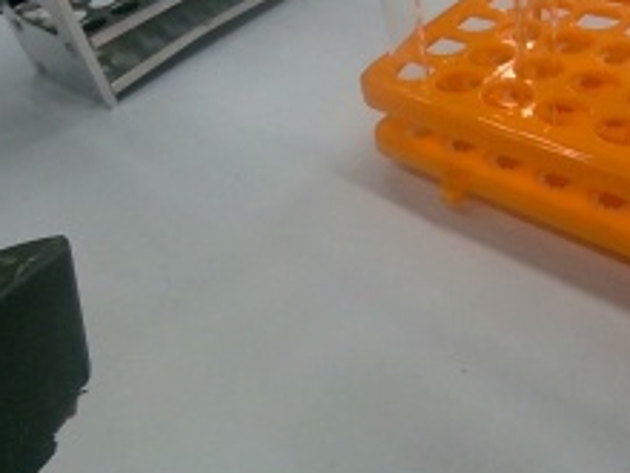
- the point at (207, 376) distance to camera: 0.226m.
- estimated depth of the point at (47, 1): 0.354m.
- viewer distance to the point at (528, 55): 0.244m.
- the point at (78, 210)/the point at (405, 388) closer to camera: The point at (405, 388).
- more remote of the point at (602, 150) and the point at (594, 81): The point at (594, 81).
